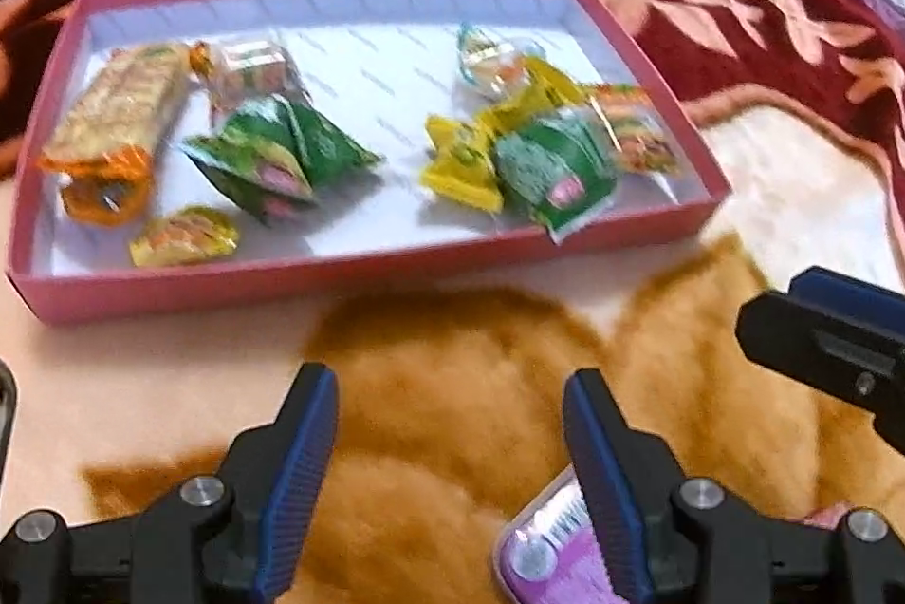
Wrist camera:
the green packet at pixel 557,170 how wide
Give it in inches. Around 1.5 inches across.
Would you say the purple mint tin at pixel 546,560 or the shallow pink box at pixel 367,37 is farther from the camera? My answer is the shallow pink box.
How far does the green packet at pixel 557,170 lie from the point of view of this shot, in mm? 203 millimeters or so.
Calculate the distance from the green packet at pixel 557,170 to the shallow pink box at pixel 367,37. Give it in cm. They're about 14.5 centimeters apart.
